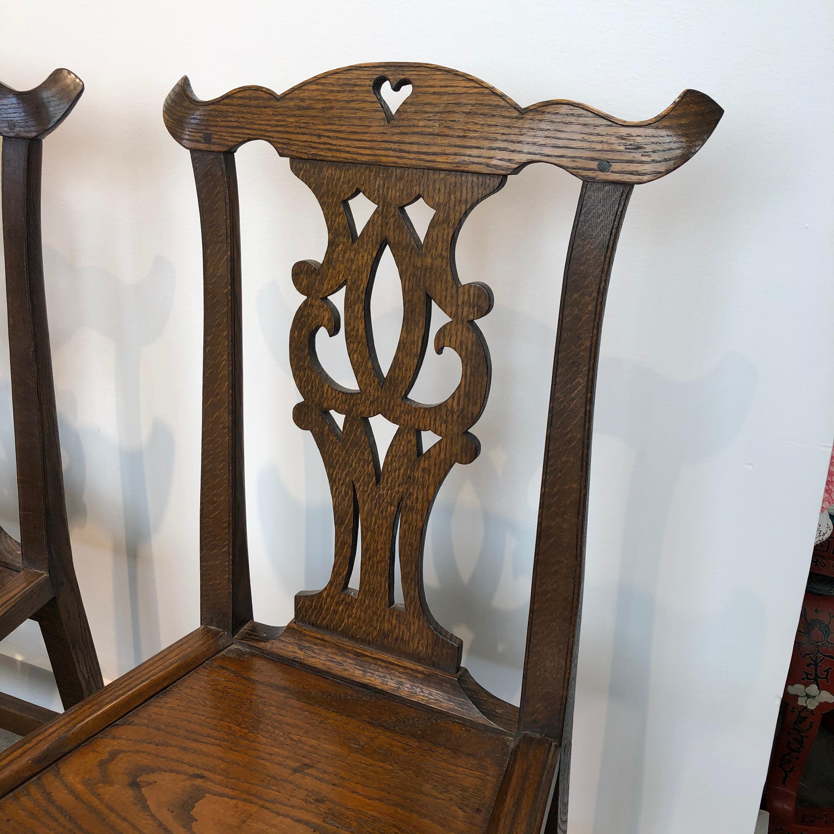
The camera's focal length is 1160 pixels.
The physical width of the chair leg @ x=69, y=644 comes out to 5.4 cm.
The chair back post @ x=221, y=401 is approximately 3.7 cm in width.
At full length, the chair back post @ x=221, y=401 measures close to 48.7 cm.
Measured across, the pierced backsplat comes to 17.5 cm.
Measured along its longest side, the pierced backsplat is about 45.8 cm.
